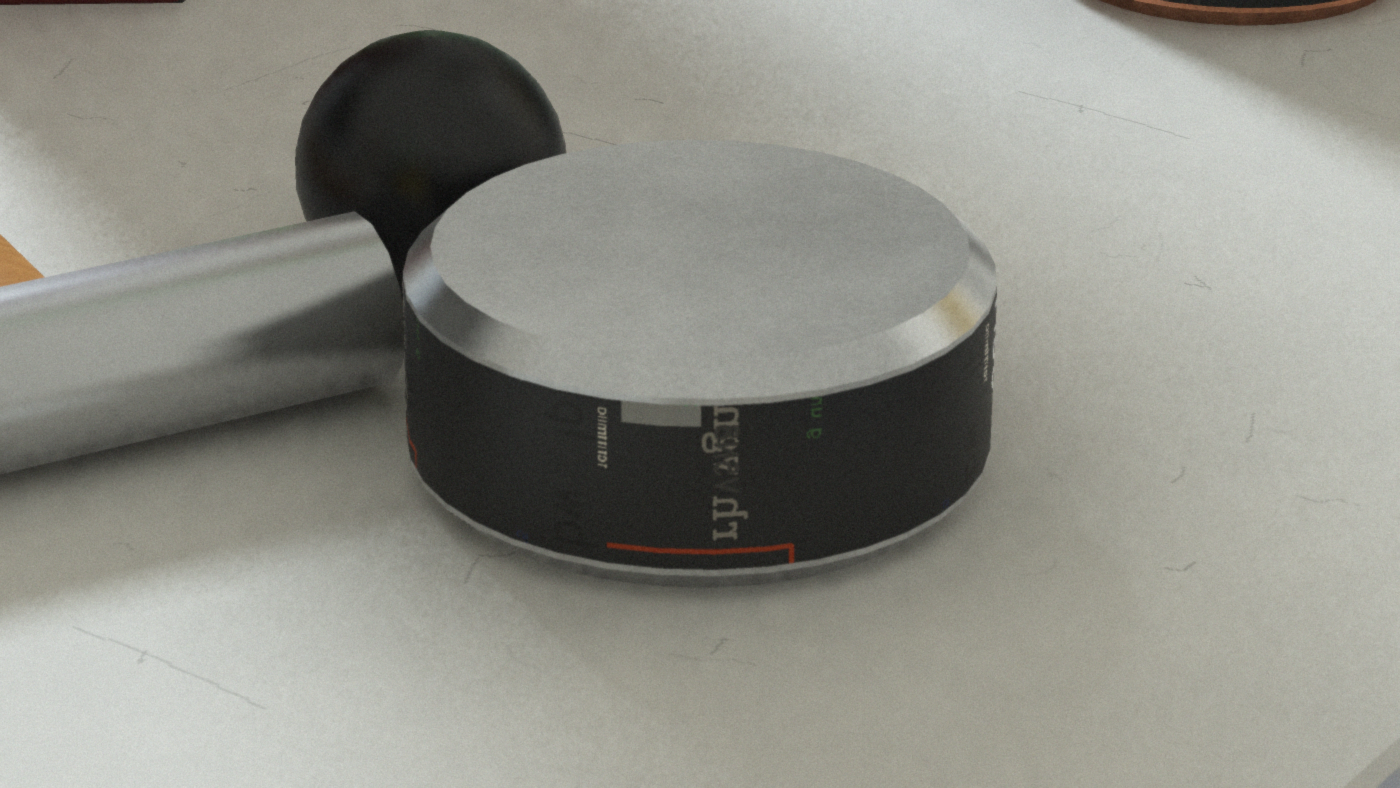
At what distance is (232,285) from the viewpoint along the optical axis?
1.951 ft

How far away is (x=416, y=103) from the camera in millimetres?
622

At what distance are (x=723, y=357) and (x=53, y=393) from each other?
0.101 metres

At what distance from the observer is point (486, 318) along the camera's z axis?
22.06 inches

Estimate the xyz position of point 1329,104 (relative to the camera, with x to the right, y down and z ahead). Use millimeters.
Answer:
(112, -52, 726)

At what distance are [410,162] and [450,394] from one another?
66 mm

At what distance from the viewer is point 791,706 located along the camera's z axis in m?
0.535

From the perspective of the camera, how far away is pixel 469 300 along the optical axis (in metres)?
0.565

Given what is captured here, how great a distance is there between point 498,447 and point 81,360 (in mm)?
65

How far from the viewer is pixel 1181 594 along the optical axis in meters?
0.563

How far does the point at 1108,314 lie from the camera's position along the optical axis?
645 mm

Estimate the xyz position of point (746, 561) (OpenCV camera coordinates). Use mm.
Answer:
(6, 23, 558)

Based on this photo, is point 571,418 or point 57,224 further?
point 57,224

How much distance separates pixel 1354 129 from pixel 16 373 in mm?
256

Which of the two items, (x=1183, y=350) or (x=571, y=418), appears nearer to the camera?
(x=571, y=418)

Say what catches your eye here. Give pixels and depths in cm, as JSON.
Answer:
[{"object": "ball", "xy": [418, 132], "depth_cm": 62.1}]

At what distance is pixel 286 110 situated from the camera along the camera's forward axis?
0.719m

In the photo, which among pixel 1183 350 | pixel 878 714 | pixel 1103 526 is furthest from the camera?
pixel 1183 350
